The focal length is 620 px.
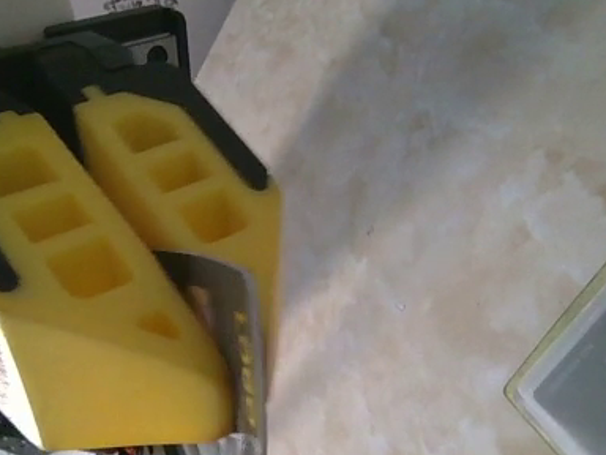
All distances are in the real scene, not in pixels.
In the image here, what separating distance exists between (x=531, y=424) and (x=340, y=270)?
0.155 m

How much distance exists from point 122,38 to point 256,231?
7.6cm

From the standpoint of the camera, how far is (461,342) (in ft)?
0.958

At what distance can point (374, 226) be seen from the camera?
14.54 inches

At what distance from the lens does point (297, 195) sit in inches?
17.46

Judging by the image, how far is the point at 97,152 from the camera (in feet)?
0.371

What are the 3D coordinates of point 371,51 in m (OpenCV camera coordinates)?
(0.045, -0.117, 0.436)

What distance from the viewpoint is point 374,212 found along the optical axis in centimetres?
37.4

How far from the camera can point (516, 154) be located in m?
0.310

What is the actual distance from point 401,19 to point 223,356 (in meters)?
0.373

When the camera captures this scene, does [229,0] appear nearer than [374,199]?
No

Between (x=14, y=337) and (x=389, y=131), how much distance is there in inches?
12.94

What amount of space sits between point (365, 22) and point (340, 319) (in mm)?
218

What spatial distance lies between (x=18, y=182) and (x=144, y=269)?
0.099 ft

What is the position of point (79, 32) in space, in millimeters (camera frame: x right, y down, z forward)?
(-52, -45, 144)

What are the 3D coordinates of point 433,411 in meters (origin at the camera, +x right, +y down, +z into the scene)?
(0.061, 0.086, 0.289)

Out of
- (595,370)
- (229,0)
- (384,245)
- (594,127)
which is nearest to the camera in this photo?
(595,370)

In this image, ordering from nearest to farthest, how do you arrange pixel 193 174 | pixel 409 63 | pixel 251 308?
1. pixel 251 308
2. pixel 193 174
3. pixel 409 63

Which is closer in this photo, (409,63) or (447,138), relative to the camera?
(447,138)

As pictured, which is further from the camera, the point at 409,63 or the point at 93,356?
the point at 409,63

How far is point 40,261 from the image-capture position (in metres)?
0.090

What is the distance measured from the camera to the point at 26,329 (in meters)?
0.084

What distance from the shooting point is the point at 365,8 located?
463 millimetres
